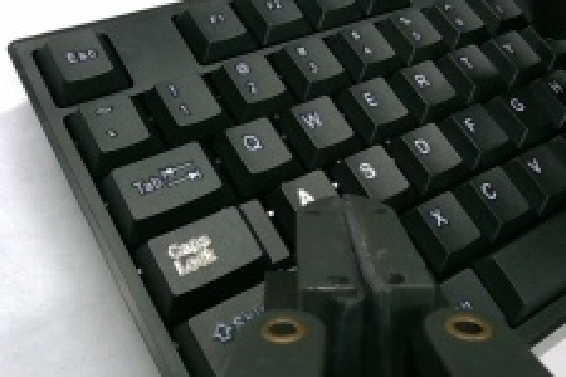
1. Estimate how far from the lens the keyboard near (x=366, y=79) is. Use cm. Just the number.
15.6
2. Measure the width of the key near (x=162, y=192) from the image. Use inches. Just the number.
0.6
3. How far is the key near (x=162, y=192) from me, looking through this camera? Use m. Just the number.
0.123
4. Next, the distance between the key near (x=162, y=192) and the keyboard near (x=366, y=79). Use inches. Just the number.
2.7
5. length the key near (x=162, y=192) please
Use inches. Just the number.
1.0
